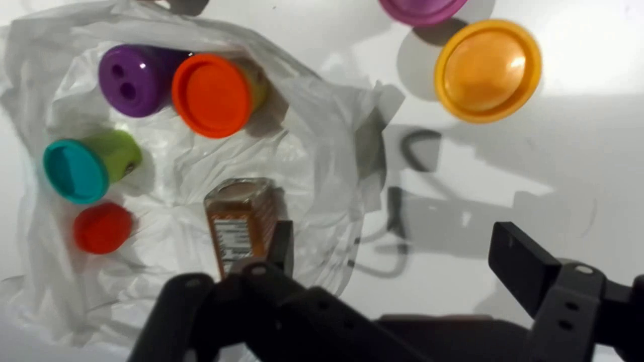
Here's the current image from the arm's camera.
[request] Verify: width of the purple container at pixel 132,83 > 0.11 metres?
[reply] no
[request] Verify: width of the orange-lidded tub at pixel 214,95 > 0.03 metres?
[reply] yes
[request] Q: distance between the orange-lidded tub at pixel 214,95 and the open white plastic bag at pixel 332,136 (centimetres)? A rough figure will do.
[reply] 8
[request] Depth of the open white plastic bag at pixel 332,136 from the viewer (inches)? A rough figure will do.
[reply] 9
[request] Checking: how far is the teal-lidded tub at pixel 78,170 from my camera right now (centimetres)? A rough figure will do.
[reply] 28
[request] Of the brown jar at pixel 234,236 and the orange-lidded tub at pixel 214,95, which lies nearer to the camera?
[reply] orange-lidded tub
